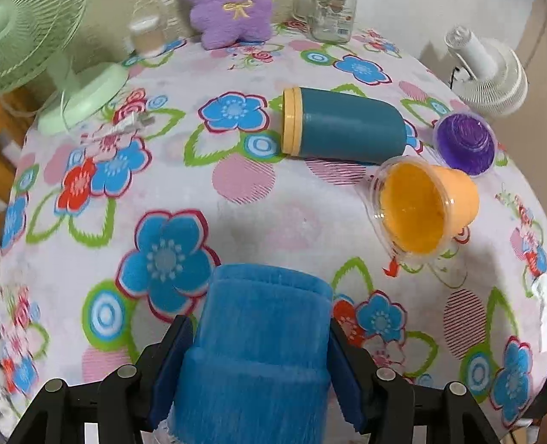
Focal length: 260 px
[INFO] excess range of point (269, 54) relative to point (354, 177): 4.5 in
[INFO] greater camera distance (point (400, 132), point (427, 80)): Point (427, 80)
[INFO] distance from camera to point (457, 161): 9.6 in
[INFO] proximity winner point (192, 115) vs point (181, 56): Point (192, 115)
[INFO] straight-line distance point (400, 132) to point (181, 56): 13.9 in
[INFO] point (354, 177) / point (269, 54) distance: 10.1 in
